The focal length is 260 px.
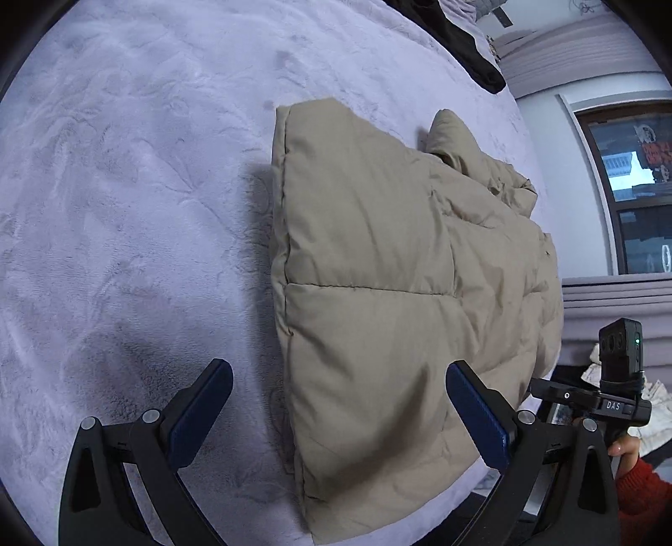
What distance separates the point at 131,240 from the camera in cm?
10.0

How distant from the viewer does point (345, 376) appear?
0.322ft

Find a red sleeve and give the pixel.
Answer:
(639, 496)

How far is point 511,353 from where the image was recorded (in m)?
0.194

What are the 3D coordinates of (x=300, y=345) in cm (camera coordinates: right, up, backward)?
(-1.4, -2.2, -9.9)

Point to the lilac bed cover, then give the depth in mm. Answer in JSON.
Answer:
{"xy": [126, 210], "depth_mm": 98}

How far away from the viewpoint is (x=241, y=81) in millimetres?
136

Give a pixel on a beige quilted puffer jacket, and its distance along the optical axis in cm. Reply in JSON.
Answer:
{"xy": [378, 273], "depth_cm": 10.9}

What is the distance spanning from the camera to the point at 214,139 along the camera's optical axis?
0.127 m

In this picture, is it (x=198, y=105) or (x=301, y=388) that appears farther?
(x=198, y=105)

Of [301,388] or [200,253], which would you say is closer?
[301,388]

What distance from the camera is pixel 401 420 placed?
11.6 centimetres

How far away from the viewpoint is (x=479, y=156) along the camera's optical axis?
23.3 cm

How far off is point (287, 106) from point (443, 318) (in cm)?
13.6

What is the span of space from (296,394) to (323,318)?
0.111 ft

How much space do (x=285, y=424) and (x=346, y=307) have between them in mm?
88

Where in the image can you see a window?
[630, 177]

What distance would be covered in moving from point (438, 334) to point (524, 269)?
14.8 centimetres

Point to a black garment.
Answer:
(462, 42)

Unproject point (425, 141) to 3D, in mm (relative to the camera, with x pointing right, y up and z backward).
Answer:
(106, 177, -268)

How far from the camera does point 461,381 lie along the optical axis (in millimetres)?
90

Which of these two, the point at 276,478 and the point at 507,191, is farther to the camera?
the point at 507,191
